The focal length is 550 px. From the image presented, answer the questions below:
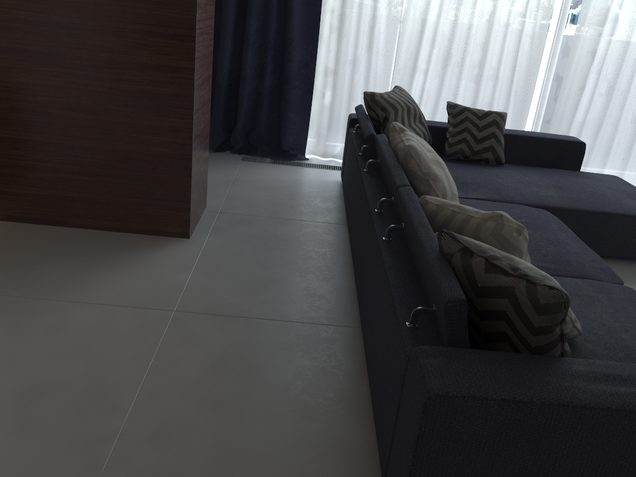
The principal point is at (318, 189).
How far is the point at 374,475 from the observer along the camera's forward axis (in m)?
1.53

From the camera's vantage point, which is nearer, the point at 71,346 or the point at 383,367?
the point at 383,367

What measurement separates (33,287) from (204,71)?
126cm

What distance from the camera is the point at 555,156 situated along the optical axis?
148 inches

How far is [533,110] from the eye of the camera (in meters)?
4.43

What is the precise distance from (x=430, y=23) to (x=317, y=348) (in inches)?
114

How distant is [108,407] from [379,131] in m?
2.12

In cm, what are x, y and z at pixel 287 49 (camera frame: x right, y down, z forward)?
(-22, -104, 407)

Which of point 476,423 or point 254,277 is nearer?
point 476,423

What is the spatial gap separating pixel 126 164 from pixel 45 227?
0.55m

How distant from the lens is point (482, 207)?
2.79m

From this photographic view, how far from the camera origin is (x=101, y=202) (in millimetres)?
2744

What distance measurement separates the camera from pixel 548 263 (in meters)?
2.27

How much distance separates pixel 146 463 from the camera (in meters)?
1.49

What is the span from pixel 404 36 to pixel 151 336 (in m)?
2.98

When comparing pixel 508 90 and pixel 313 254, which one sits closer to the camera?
pixel 313 254

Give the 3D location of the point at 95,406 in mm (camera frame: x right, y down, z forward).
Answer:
(-676, 659, 1666)

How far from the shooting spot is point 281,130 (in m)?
4.29

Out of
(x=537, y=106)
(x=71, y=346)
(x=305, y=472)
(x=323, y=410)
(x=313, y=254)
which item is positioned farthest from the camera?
(x=537, y=106)

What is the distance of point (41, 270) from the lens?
2372mm

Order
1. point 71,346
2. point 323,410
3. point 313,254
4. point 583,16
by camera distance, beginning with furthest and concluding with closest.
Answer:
1. point 583,16
2. point 313,254
3. point 71,346
4. point 323,410

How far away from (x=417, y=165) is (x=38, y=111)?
1784 mm

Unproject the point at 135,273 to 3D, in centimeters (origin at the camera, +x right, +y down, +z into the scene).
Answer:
(-81, 37, 243)
